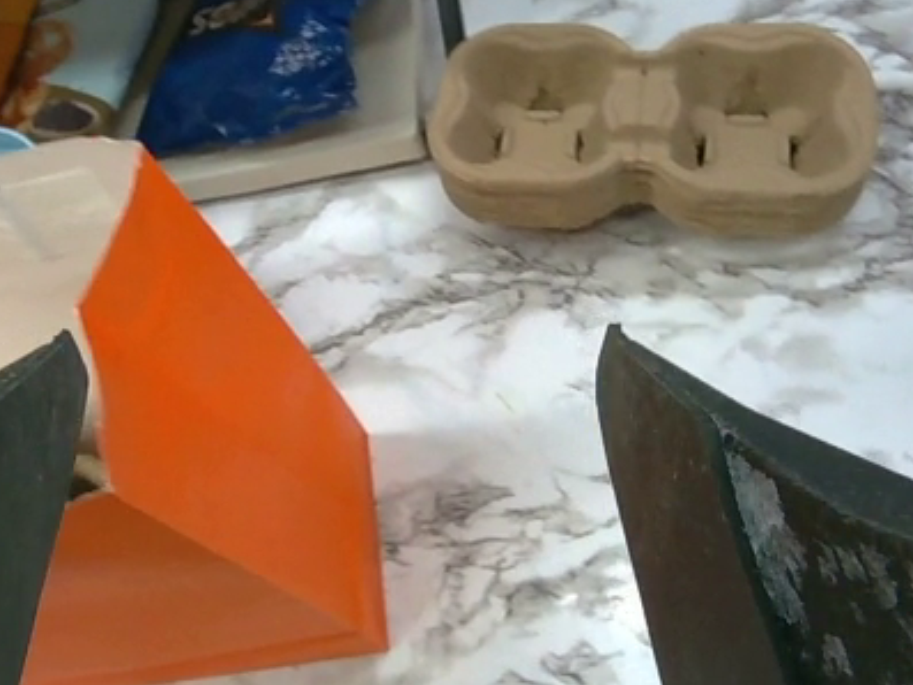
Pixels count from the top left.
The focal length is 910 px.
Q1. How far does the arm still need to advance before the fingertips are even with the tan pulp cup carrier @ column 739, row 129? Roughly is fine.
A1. The tan pulp cup carrier @ column 739, row 129 is 28 cm ahead.

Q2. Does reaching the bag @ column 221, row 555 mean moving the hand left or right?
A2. For the bag @ column 221, row 555, it's left.

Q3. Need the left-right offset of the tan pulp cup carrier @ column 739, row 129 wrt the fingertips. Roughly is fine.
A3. 20 cm to the right, roughly.

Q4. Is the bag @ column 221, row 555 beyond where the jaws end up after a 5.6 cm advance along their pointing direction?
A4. No

